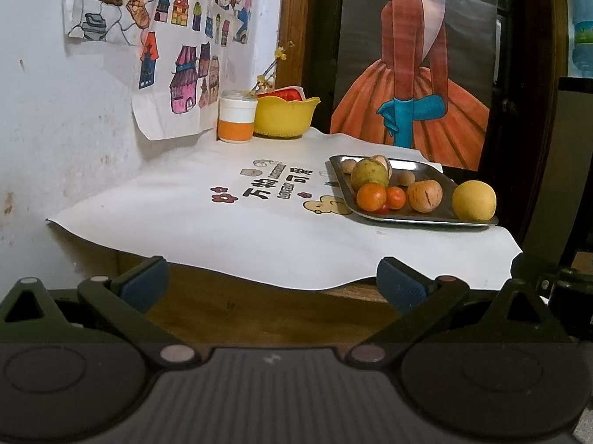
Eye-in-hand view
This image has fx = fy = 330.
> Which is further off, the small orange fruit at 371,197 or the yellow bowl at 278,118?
Looks like the yellow bowl.
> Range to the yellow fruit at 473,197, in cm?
About 33.1cm from the camera.
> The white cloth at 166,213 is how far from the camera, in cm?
About 31.2cm.
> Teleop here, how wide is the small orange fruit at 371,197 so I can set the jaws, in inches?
That'd be about 1.2in.
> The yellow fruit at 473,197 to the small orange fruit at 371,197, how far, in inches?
Just about 5.2in.
